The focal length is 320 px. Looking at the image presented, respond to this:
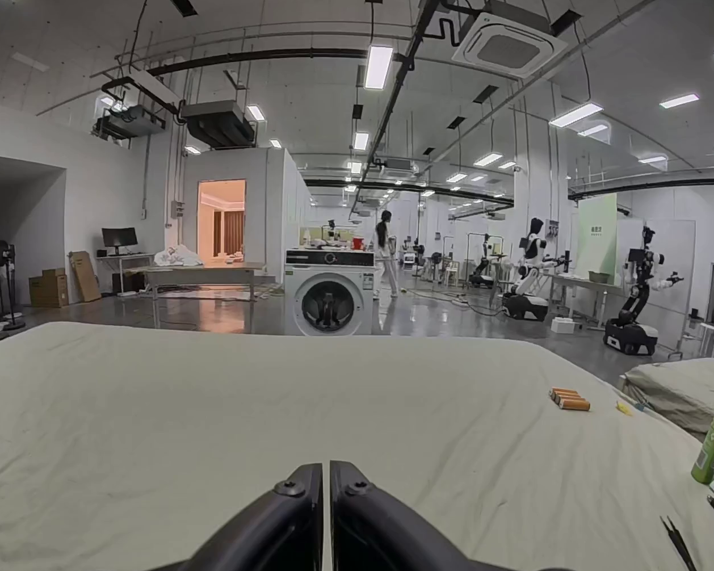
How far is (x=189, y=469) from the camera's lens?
0.346 m

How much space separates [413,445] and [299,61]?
812.4cm

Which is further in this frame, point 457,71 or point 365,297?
point 457,71

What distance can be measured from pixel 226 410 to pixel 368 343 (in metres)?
0.557

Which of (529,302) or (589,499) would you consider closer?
(589,499)

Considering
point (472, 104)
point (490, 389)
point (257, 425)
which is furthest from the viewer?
point (472, 104)

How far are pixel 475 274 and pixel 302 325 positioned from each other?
682.9cm

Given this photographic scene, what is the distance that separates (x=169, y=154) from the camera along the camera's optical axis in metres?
5.834

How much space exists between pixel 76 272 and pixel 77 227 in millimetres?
821

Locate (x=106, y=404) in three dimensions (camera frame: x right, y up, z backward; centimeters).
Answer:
(-48.3, -21.8, -46.7)

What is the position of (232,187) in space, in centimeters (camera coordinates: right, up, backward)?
(-280.0, 233.2, -690.3)

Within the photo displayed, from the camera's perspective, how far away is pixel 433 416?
0.549 meters

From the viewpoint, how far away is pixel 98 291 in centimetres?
454.4

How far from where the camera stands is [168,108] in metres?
4.949

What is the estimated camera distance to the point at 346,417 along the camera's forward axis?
0.534 m

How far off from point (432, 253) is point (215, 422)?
8031mm

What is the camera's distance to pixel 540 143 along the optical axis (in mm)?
6245

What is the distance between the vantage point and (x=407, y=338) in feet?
3.524

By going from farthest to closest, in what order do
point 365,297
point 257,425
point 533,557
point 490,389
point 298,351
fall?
point 365,297
point 298,351
point 490,389
point 257,425
point 533,557

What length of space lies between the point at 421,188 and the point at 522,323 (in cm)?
486.2

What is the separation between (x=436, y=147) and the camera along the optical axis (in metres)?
8.769

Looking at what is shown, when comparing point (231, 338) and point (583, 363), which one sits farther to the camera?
point (583, 363)

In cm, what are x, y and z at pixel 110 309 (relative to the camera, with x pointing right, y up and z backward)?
(-367.8, -24.8, -390.3)
